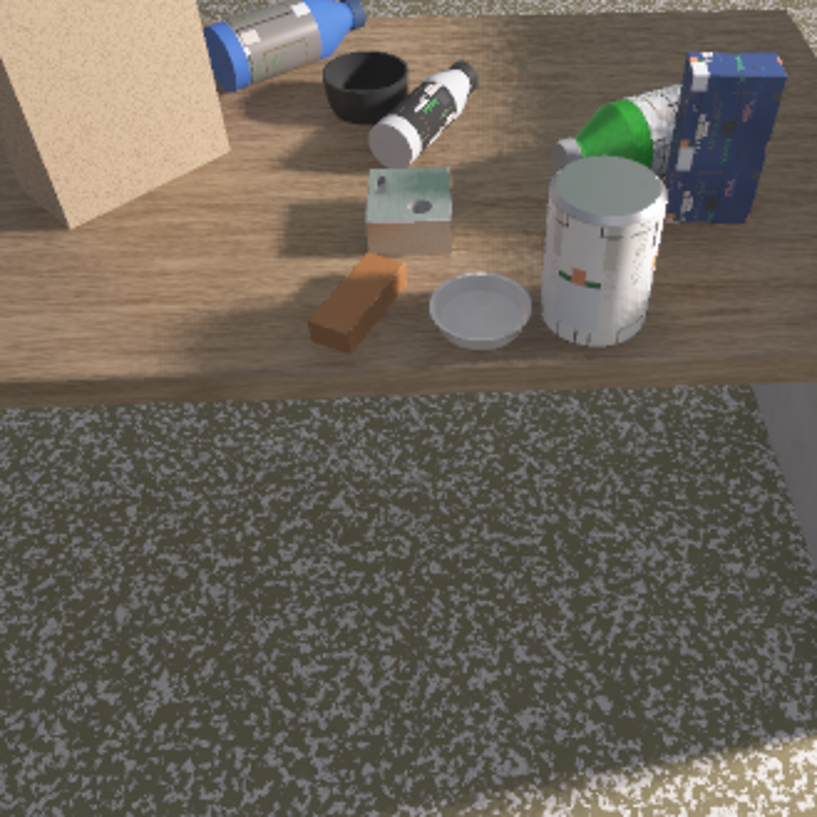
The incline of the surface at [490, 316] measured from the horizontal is 0 deg.
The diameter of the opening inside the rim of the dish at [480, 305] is 6.5 cm.
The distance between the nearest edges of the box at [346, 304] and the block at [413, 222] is 2.1 cm.
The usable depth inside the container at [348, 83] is 3.0 cm.
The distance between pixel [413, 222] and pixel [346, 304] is 9.2 cm.
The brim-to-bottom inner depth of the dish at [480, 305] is 1.1 cm.
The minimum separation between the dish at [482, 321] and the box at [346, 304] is 3.0 cm.
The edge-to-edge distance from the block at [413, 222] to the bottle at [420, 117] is 3.6 cm.
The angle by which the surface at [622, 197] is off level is 0 deg.
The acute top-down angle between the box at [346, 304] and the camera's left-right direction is 63 deg.
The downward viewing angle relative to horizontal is 48 deg.
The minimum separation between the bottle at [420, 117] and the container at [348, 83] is 1.3 cm.
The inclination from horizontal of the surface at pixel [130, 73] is 90 deg.
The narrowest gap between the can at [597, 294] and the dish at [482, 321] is 0.7 cm.
